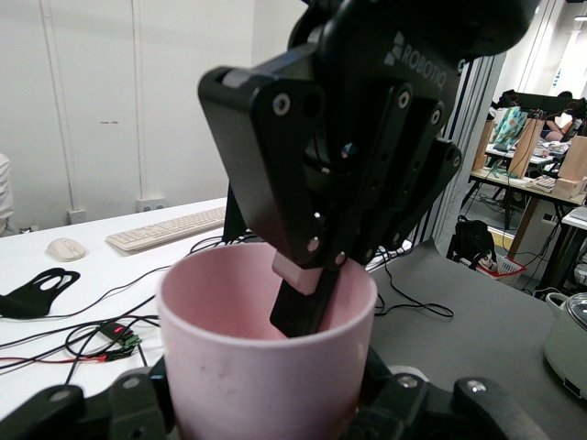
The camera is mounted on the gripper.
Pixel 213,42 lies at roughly 2.24 meters from the camera.
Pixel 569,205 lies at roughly 2.14 meters from the camera.
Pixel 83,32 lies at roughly 1.76 meters from the camera.
